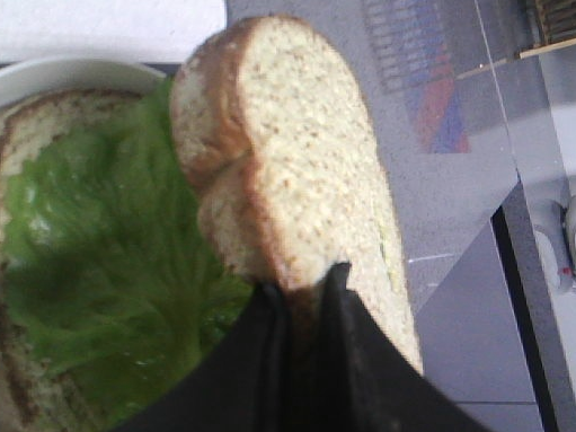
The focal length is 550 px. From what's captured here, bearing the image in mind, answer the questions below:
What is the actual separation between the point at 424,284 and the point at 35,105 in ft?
1.181

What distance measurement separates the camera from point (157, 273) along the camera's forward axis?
0.166 m

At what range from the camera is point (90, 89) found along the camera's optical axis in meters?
0.185

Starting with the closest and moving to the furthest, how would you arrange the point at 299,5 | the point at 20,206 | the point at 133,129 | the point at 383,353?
the point at 383,353, the point at 20,206, the point at 133,129, the point at 299,5

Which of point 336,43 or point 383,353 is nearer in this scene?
point 383,353

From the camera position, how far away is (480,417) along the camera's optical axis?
1015 mm

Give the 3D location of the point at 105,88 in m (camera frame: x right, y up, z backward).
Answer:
(-0.063, 0.044, -0.194)

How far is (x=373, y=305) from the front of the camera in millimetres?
134

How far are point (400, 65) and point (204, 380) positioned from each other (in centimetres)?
46.5

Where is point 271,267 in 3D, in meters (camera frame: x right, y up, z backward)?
(-0.003, -0.010, -0.110)

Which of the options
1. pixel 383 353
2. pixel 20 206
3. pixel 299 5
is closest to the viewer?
pixel 383 353

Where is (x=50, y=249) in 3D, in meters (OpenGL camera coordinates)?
(-0.067, -0.009, -0.160)

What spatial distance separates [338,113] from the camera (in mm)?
142

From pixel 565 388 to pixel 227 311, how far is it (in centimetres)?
95.3

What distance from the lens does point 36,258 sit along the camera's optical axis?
15.8 centimetres

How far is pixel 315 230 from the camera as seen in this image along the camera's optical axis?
121 mm

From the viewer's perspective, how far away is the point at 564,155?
143.2cm

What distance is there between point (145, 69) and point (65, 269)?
0.273 ft

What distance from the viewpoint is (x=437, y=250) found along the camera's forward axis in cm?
50.4

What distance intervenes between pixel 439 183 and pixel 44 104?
433 millimetres

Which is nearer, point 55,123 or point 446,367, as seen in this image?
point 55,123

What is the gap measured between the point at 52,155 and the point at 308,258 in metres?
0.093
